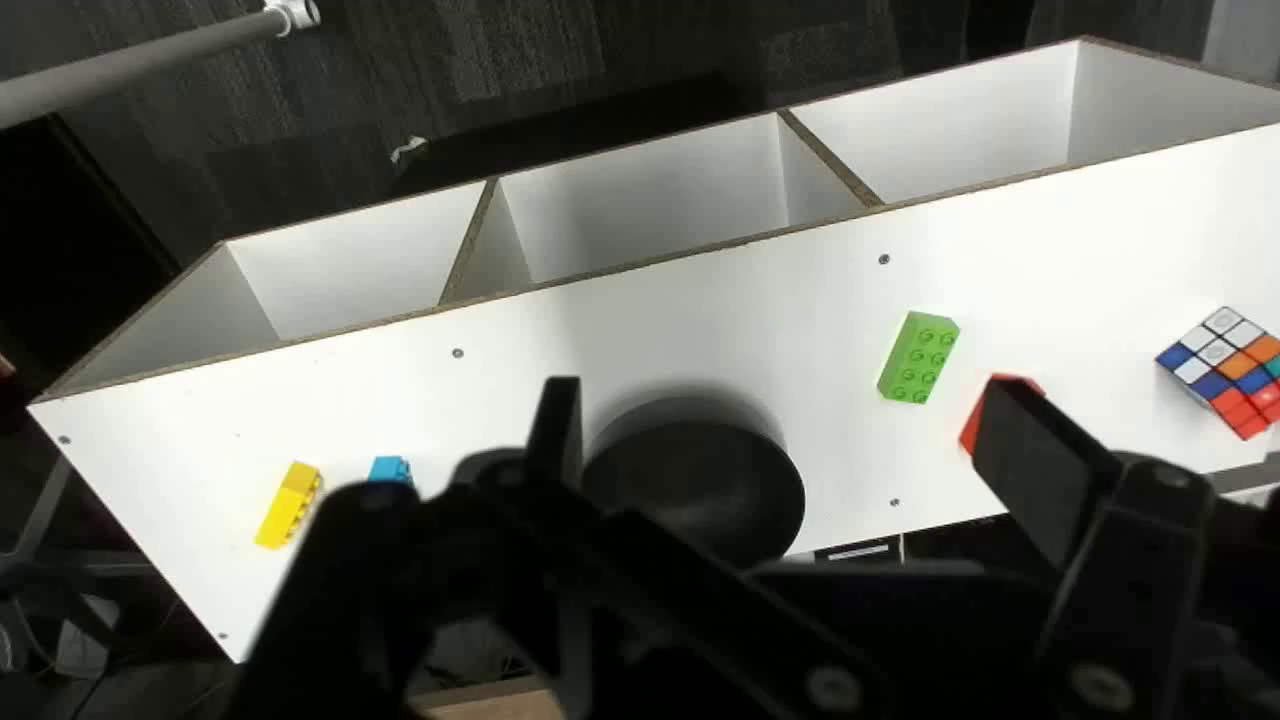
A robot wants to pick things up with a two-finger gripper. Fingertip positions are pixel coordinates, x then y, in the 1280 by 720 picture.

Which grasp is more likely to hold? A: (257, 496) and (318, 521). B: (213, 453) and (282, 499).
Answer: A

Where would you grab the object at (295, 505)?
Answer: [[265, 488], [322, 510]]

